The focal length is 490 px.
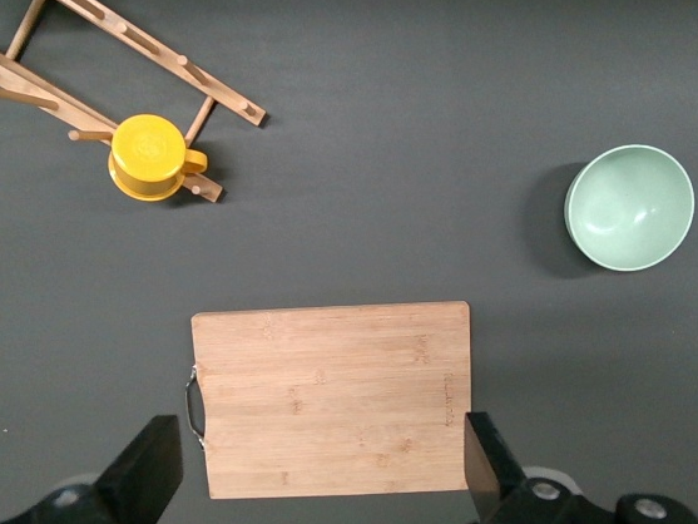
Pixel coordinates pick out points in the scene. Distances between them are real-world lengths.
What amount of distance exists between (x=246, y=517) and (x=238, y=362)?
212mm

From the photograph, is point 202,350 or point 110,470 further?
point 202,350

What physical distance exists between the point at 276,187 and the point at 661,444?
57.4cm

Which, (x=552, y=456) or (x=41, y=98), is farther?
(x=552, y=456)

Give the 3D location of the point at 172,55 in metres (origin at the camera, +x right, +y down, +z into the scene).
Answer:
(-0.183, -0.214, 0.503)

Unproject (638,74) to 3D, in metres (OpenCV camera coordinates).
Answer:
(0.330, -0.214, 0.544)

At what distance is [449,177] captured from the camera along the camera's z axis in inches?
22.24

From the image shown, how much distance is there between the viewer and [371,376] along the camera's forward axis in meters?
0.585

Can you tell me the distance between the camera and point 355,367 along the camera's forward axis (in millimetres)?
584

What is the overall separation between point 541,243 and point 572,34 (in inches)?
9.40

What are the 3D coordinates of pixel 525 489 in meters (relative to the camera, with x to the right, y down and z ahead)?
(0.039, 0.050, 0.106)

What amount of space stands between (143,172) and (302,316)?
23.6 cm

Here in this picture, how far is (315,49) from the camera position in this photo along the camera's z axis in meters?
0.549

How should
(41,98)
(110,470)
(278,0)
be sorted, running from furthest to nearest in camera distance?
(278,0)
(41,98)
(110,470)

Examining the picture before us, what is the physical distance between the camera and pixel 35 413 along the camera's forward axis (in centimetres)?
61.5

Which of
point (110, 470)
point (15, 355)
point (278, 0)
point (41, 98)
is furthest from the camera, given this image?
point (15, 355)

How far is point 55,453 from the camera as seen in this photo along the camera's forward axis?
0.621m

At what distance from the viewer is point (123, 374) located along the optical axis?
60.6cm

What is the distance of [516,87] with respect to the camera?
55.0 cm

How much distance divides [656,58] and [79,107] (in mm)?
654

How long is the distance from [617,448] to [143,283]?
623 mm

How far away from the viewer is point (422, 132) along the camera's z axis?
559 mm

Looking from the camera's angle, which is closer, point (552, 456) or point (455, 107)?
point (455, 107)
